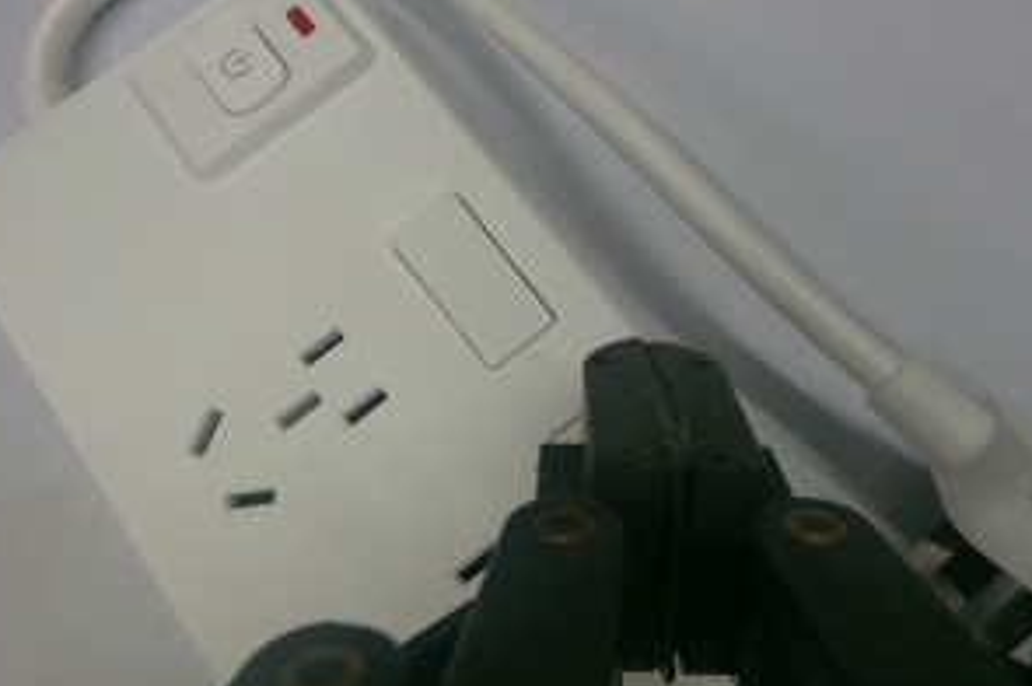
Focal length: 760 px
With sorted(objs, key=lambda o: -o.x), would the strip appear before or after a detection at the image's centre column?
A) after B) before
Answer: A
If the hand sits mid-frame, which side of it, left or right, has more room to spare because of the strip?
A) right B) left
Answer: A
